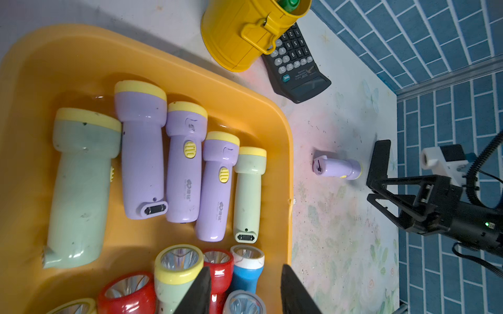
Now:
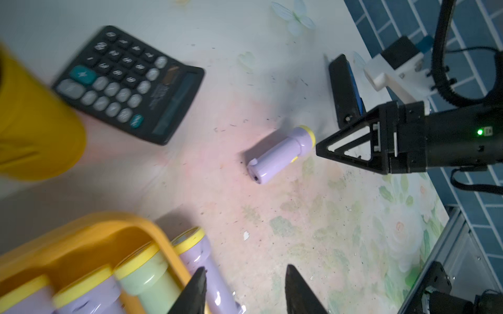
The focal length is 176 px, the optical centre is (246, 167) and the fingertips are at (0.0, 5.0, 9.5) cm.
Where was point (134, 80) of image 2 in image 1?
[294, 56]
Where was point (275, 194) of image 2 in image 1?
[319, 191]
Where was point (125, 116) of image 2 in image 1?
[282, 71]
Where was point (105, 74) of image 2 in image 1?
[282, 40]
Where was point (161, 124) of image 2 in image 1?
[297, 90]
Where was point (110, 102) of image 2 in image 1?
[278, 56]
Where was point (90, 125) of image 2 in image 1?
[255, 59]
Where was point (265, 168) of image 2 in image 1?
[329, 166]
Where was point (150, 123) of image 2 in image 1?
[291, 85]
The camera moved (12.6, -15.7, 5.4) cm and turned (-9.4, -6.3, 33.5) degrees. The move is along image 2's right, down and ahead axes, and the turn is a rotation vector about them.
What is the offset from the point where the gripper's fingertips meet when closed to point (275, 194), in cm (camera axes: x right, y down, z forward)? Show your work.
Match in image 1: (319, 191)
Lens distortion: small
Without the rotation = (319, 191) rotated by (9.4, 6.3, -33.5) degrees = (336, 111)
Disparity in y = 111 - 194 = -83 px
Pixels from centre = 111 - 167 = -56 px
Depth = (focal length · move down - pixels from centre · move ahead) / disparity = (176 · (-15.7) - (-56) · 5.4) / (-83) = (-2763.2 - (-302.4)) / (-83) = -2460.8 / (-83) = 29.6 cm
Right of the camera ≈ 4.9 cm
Down from the camera ≈ 4.2 cm
From the fingertips = (right, down, depth) - fingertips = (4.9, 4.2, 29.6) - (0.0, 5.0, 9.5) = (4.9, -0.8, 20.1) cm
Would closing now pinch that exact spot? no
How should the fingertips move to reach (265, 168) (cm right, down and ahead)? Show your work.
Match in image 1: (329, 166)
Lens distortion: small
Without the rotation = (329, 166) rotated by (9.4, 6.3, -33.5) degrees = (332, 81)
Disparity in y = 81 - 168 = -87 px
Pixels from centre = 81 - 167 = -86 px
Depth = (focal length · move down - pixels from centre · move ahead) / disparity = (176 · (-15.7) - (-86) · 5.4) / (-87) = (-2763.2 - (-464.4)) / (-87) = -2298.8 / (-87) = 26.4 cm
Right of the camera = (x - centre x) · depth / focal length = (265 - 246) · 26.4 / 176 = 2.8 cm
Down from the camera = (y - centre y) · depth / focal length = (168 - 167) · 26.4 / 176 = 0.1 cm
From the fingertips = (right, down, depth) - fingertips = (2.8, 0.1, 26.4) - (0.0, 5.0, 9.5) = (2.8, -4.9, 16.9) cm
Would closing now pinch that exact spot? no
